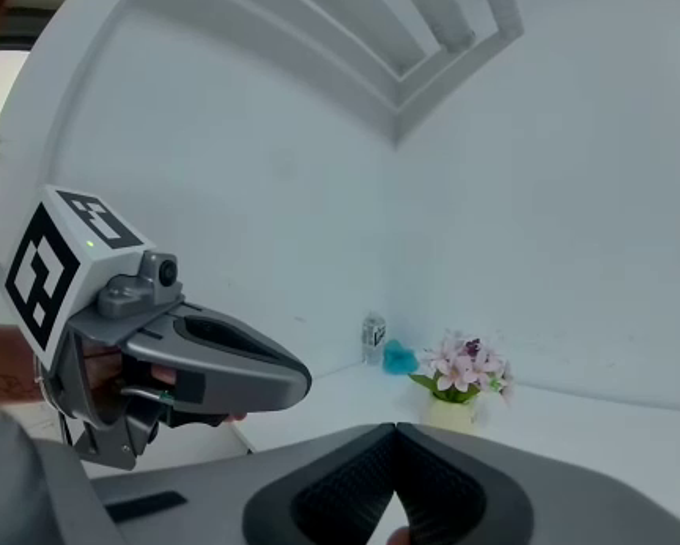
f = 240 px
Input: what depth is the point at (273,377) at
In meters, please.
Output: 0.118 meters
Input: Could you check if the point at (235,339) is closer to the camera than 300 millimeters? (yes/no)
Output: yes
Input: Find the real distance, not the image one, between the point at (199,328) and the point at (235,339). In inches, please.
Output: 1.0 inches
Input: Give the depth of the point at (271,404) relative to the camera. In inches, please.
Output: 4.6 inches
